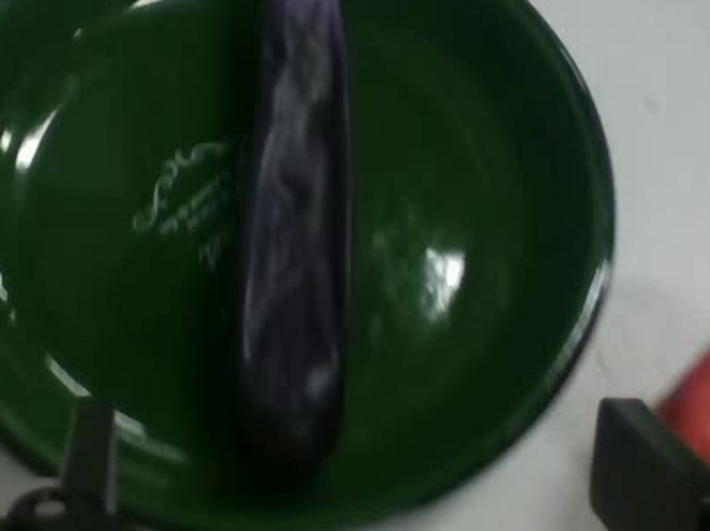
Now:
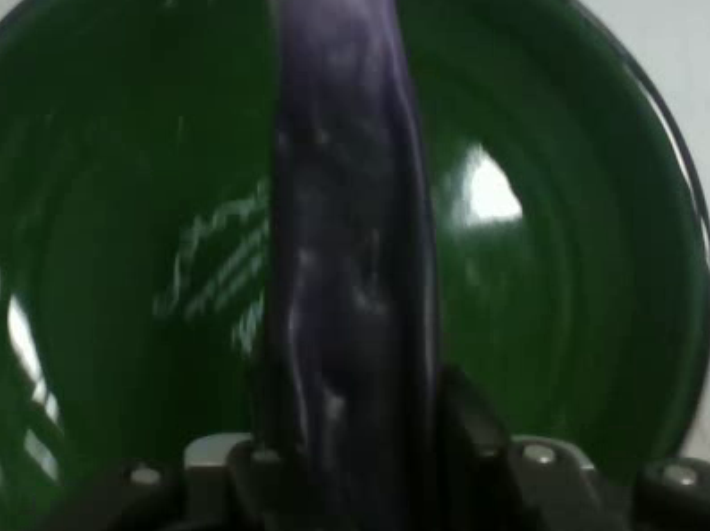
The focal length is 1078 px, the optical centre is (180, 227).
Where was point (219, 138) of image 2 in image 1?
[204, 88]
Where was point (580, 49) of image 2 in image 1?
[517, 32]
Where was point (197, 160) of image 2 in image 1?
[183, 104]
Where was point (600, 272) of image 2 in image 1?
[521, 221]
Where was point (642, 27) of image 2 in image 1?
[574, 29]
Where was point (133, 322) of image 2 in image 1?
[113, 233]
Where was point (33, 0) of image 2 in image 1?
out of view
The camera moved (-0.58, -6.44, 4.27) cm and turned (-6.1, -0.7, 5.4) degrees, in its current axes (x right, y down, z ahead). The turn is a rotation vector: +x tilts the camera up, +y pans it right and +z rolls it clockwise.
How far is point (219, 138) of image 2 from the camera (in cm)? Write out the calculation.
In image 1: (204, 88)
Lens distortion: small
Corrected for the turn = (204, 88) rotated by (6.1, 0.7, -5.4) degrees = (199, -33)
Shift in y = -33 - 138 = -171 px
Pixels from centre = -33 - 227 = -260 px
Depth = (focal length × move down - pixels from centre × move ahead) / shift = (1078 × (-6.44) - (-260) × 4.27) / (-171) = (-6942.32 - (-1110.2)) / (-171) = -5832.12 / (-171) = 34.1 cm
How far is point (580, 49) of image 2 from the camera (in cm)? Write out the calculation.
In image 1: (517, 32)
Lens distortion: small
Corrected for the turn = (517, 32) rotated by (6.1, 0.7, -5.4) degrees = (515, -123)
Shift in y = -123 - 49 = -172 px
Pixels from centre = -123 - 227 = -350 px
Depth = (focal length × move down - pixels from centre × move ahead) / shift = (1078 × (-6.44) - (-350) × 4.27) / (-172) = (-6942.32 - (-1494.5)) / (-172) = -5447.82 / (-172) = 31.7 cm
